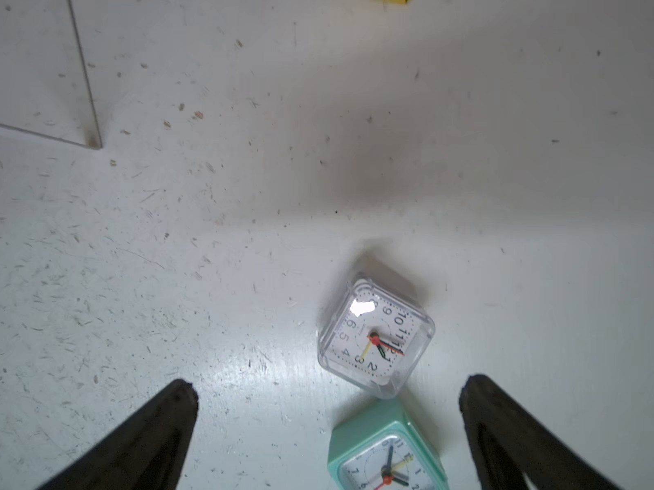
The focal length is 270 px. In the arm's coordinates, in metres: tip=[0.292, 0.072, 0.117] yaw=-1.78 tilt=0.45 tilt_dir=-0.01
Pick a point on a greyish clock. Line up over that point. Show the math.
Greyish clock: pixel (377, 335)
Where the gripper would land: (337, 320)
Gap right in the picture ≈ 0.026 m
Gap up in the picture ≈ -0.009 m
Picture right, in the arm's axes = (cos(yaw), sin(yaw)) = (cos(-1.78), sin(-1.78)) = (-0.208, -0.978)
Picture up, in the arm's axes = (-sin(yaw), cos(yaw)) = (0.978, -0.208)
Move = gap right × picture right + gap up × picture up = 0.026 × (-0.208, -0.978) + (-0.009) × (0.978, -0.208) = (-0.014, -0.024) m
Goal = tip + move = (0.292, 0.072) + (-0.014, -0.024) = (0.278, 0.048) m
Length of the move = √((-0.014)² + (-0.024)²) = 0.028 m
Already lined up (within 0.02 m)? 0.028 ≥ 0.02, so no
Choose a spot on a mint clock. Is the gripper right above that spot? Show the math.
Mint clock: pixel (388, 450)
Where the gripper would land: (337, 320)
Gap right in the picture ≈ 0.035 m
Gap up in the picture ≈ -0.086 m
Picture right, in the arm's axes = (cos(yaw), sin(yaw)) = (cos(-1.78), sin(-1.78)) = (-0.208, -0.978)
Picture up, in the arm's axes = (-sin(yaw), cos(yaw)) = (0.978, -0.208)
Move = gap right × picture right + gap up × picture up = 0.035 × (-0.208, -0.978) + (-0.086) × (0.978, -0.208) = (-0.091, -0.016) m
Goal = tip + move = (0.292, 0.072) + (-0.091, -0.016) = (0.201, 0.056) m
Length of the move = √((-0.091)² + (-0.016)²) = 0.092 m
Lined up (within 0.02 m)? 0.092 ≥ 0.02, so no
